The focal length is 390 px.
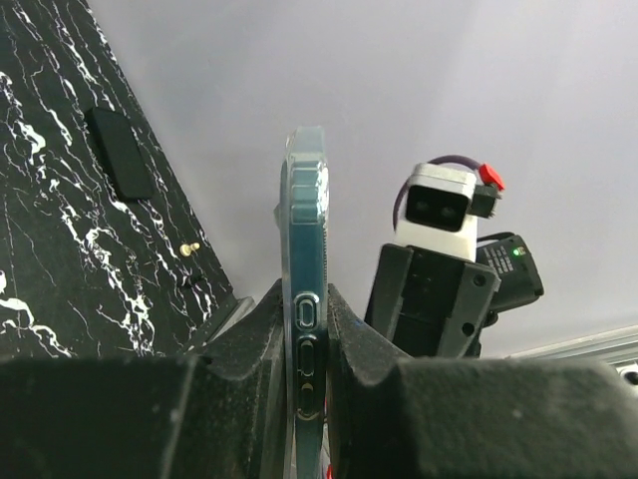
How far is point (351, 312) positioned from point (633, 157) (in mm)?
703

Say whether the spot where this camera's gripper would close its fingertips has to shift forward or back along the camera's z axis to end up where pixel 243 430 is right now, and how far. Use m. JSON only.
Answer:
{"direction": "back", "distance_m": 0.093}

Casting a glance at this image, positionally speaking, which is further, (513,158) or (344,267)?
(344,267)

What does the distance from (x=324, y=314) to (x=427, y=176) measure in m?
0.192

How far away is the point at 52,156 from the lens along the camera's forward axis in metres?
0.502

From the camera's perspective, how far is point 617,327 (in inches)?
28.04

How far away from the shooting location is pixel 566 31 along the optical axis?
0.548m

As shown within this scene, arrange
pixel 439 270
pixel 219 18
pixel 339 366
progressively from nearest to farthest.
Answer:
pixel 339 366 → pixel 439 270 → pixel 219 18

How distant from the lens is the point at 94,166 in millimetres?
562

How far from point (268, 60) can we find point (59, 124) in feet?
1.116

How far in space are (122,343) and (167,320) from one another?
0.095m

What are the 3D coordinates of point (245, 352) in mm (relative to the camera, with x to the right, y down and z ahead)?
(-14, 23, 80)

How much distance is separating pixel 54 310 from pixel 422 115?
0.583m

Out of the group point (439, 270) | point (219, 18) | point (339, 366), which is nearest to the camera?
point (339, 366)

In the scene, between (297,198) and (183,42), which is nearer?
(297,198)

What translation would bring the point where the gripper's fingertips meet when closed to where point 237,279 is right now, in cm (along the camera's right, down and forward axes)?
(-15.2, 5.9, 66.5)

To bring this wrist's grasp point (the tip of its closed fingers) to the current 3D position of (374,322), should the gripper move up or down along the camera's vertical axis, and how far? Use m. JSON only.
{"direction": "down", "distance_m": 0.035}

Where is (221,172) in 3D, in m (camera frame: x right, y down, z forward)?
(-0.173, -0.136, 0.751)

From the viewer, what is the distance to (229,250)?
2.634 ft

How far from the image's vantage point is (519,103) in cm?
59.5

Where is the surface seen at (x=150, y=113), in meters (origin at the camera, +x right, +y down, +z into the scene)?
(-0.304, -0.243, 0.729)

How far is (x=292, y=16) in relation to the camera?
2.092 feet

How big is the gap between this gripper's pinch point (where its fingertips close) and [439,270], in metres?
0.151

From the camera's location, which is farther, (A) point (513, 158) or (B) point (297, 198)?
(A) point (513, 158)

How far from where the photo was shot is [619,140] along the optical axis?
1.930ft

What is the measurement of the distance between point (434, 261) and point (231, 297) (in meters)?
0.582

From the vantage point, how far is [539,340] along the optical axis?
2.452ft
